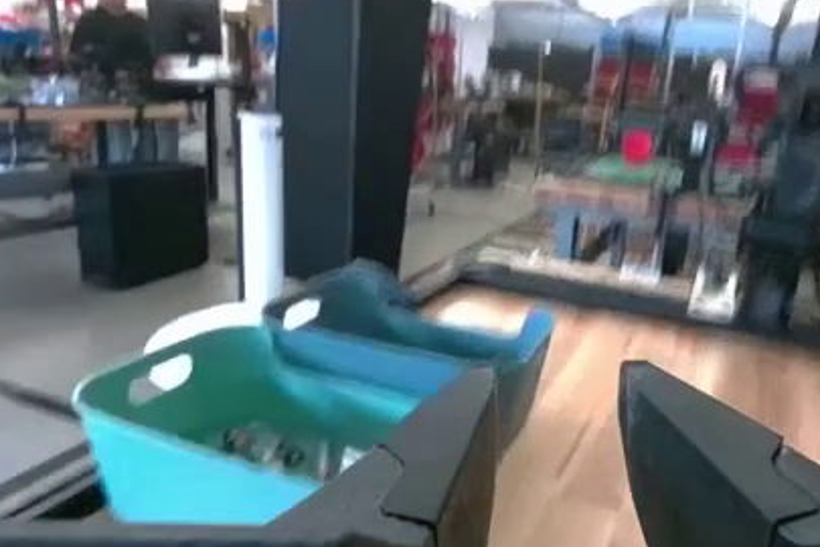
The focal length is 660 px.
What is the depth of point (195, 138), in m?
4.151
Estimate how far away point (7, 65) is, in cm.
322.5
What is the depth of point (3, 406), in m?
2.129
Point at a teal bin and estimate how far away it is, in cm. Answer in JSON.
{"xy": [175, 483], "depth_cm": 31.0}
